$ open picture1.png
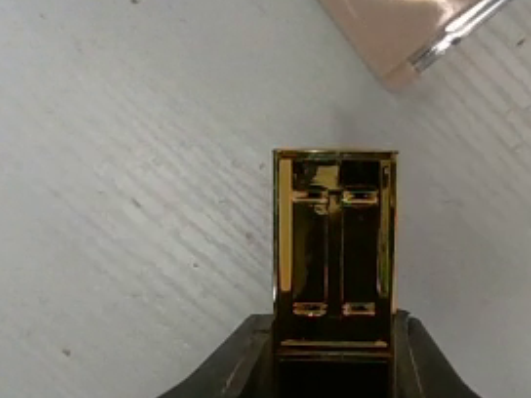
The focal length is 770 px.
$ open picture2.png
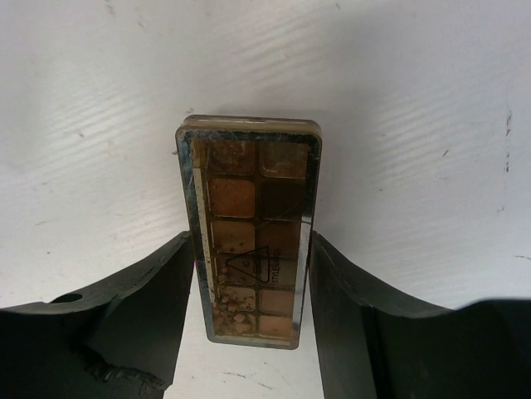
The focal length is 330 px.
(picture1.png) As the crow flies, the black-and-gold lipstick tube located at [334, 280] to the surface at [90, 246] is 0.086 m.
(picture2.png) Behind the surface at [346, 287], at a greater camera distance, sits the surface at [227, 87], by 0.053 m.
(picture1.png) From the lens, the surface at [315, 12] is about 0.183 m away.
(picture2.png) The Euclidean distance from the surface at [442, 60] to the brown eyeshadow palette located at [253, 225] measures 0.096 m.
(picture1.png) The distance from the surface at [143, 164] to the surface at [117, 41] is 0.030 m.
